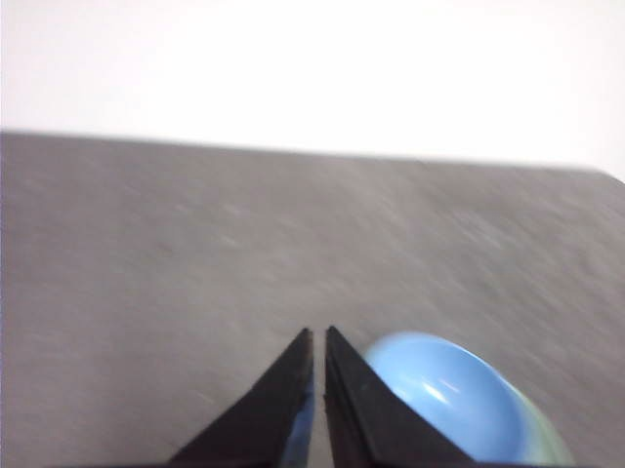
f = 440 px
- closest to lens, the point at (x=442, y=25) or the point at (x=77, y=63): the point at (x=77, y=63)
- depth to the point at (x=366, y=181): 79.1 cm
- distance from camera to the point at (x=508, y=148): 97.1 cm
- the point at (x=252, y=195) depth value: 67.4 cm
- the point at (x=610, y=222) distance from viewpoint: 87.0 cm
